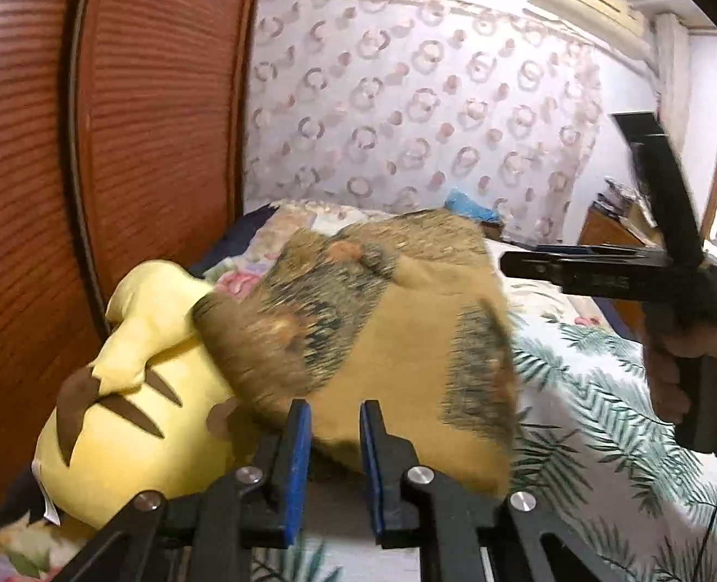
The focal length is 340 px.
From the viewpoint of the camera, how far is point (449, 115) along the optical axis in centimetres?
175.8

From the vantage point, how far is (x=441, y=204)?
2.01m

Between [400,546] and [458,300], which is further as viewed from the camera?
[458,300]

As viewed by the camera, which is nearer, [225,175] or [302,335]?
[302,335]

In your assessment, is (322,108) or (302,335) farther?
(322,108)

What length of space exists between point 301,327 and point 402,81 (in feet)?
6.48

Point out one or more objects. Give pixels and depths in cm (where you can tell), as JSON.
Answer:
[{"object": "ochre cloth", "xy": [383, 353], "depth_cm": 17.2}, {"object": "yellow plush toy", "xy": [132, 397], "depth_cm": 25.1}, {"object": "palm-leaf sheet", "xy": [614, 451]}]

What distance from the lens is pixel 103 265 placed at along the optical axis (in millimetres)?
515

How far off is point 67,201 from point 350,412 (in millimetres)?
608

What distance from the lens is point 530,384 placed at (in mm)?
236

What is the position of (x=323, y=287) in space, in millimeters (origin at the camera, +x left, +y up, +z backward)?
(21, 2, -206)

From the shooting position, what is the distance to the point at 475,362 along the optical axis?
177mm

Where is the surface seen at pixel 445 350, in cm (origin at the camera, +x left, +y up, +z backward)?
(-4.8, -3.2, -17.9)

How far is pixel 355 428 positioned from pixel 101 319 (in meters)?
0.66

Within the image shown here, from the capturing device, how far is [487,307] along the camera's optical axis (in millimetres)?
217

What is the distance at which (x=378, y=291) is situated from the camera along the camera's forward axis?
0.21 m

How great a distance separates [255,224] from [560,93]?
1971 millimetres

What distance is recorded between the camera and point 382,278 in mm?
223
